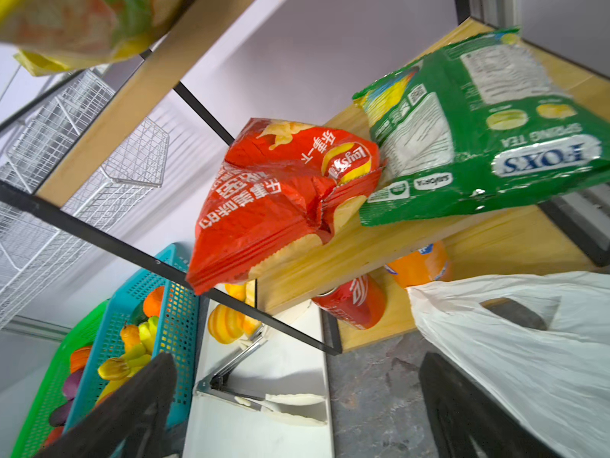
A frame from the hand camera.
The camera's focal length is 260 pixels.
**Distance of the red snack packet at (294,169) from the gripper fingertips?**
11.7 cm.

**Report the green-and-white snack packet at (487,140)'s offset above or below the gripper's aim line in the gripper's own frame.**
5.9 cm up.

**From the fingertips, how far forward (along the gripper axis) is the green-and-white snack packet at (487,140)?**
9.0 cm.

**does the gripper need to shift left to line up with the green-and-white snack packet at (487,140)
Answer yes or no.**
No.

